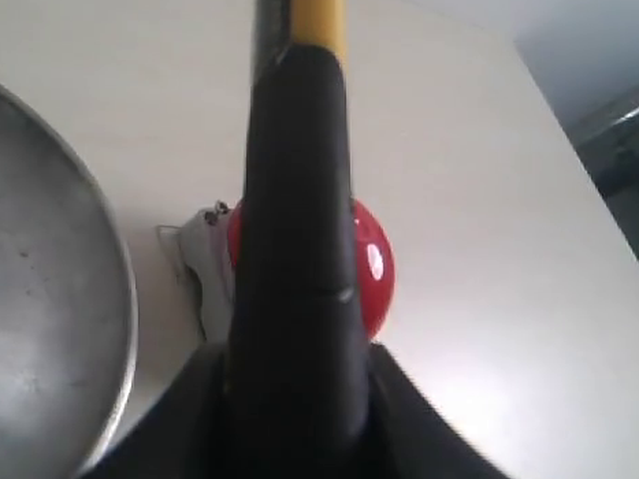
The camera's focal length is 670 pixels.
Which one is more in the foreground, the point at (x=480, y=162) or the point at (x=474, y=78)?
=> point at (x=480, y=162)
Which one is closer up, the point at (x=212, y=289) or the point at (x=565, y=34)?
=> point at (x=212, y=289)
Distance of the point at (x=315, y=33) from the lens? In mm, please. Digits only.
=> 104
Camera distance of the point at (x=301, y=11)? In mm, please. Digits only.
=> 105
